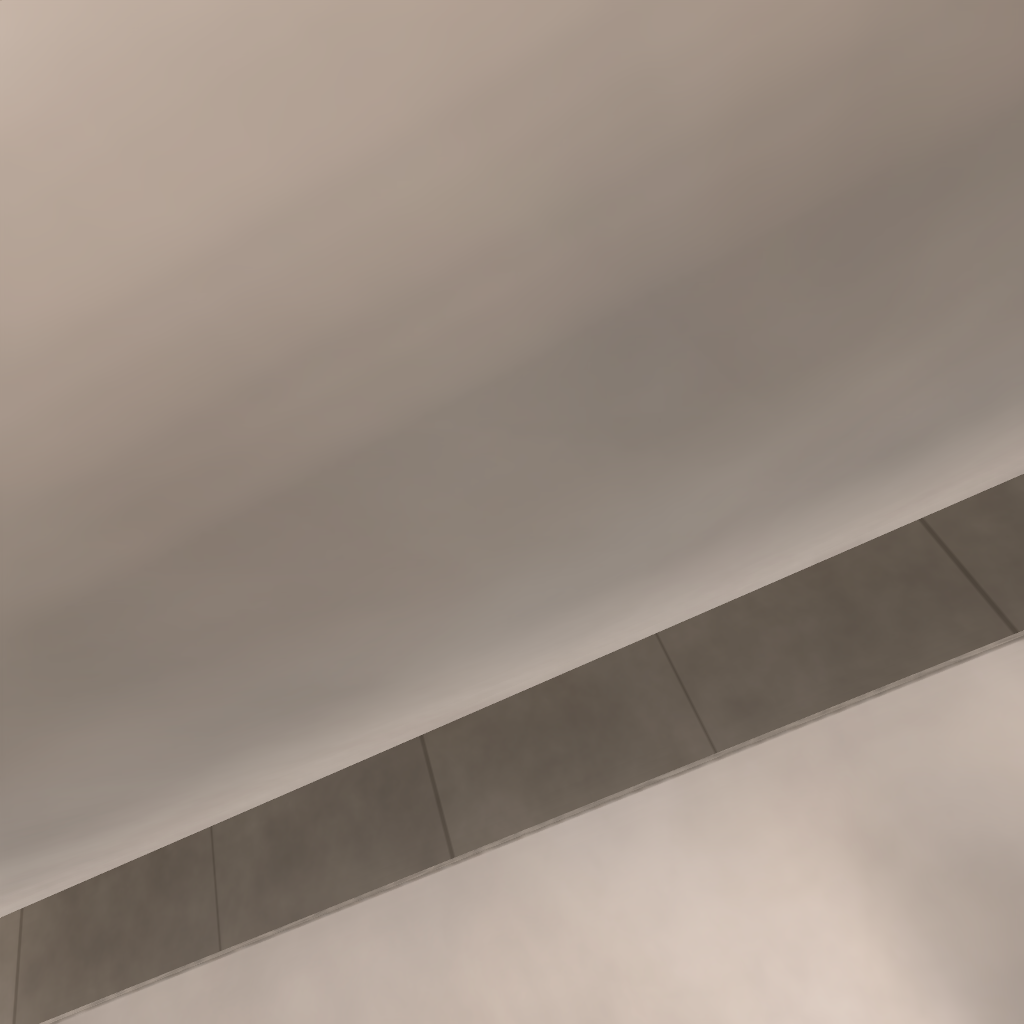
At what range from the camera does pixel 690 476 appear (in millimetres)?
224

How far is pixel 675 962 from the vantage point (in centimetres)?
50.3

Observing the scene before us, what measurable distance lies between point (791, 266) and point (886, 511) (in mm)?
456

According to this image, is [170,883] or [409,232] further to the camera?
[170,883]

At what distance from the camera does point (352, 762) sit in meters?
0.662

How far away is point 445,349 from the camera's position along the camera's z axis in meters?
0.110

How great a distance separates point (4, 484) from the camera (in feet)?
0.325

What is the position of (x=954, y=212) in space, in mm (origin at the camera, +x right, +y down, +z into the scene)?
(117, -79, 131)

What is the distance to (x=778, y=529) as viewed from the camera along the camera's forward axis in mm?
377

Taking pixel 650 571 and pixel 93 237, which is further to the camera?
pixel 650 571

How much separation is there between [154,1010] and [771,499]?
37.05 inches

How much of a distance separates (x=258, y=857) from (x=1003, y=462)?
1.551 metres

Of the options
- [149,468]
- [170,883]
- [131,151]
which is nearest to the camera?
[131,151]

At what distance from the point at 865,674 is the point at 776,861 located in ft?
2.069

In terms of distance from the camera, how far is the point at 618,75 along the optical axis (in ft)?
0.248

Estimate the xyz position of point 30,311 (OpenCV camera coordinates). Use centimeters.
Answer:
(-7.3, -3.0, 7.5)

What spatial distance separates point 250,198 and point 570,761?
1.164 m

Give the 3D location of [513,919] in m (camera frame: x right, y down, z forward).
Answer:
(0.002, 0.456, 0.555)

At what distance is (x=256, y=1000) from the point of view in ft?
1.964

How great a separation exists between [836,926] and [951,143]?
2.117 feet

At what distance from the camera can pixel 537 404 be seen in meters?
0.138

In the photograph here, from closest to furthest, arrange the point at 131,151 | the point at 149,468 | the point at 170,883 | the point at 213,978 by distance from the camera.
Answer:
the point at 131,151 → the point at 149,468 → the point at 213,978 → the point at 170,883

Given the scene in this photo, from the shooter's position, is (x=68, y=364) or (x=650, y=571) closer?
(x=68, y=364)
